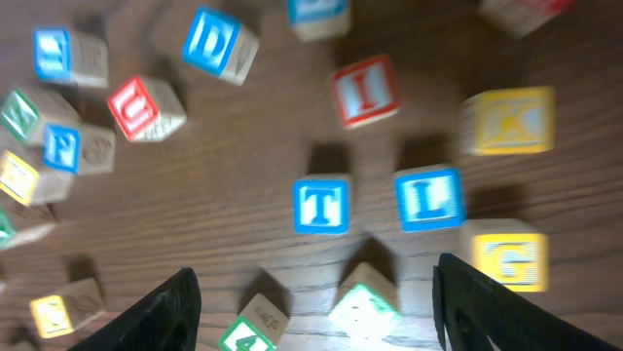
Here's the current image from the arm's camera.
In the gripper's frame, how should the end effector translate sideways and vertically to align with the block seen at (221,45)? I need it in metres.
0.051 metres left / 0.063 metres up.
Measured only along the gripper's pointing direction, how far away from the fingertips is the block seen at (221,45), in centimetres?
12.3 centimetres.
